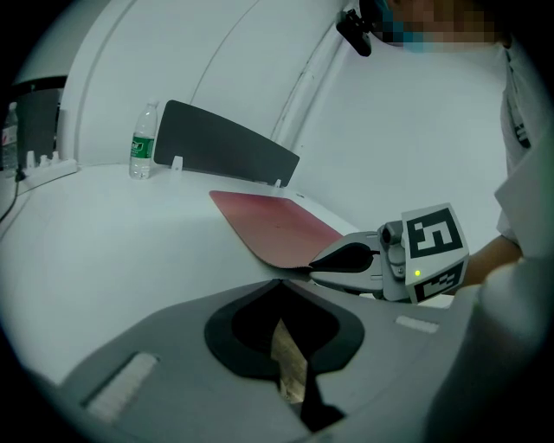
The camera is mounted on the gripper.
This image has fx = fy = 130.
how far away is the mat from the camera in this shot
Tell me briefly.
Roughly 14.3 in.
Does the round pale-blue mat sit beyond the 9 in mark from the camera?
I don't see any round pale-blue mat in this image.
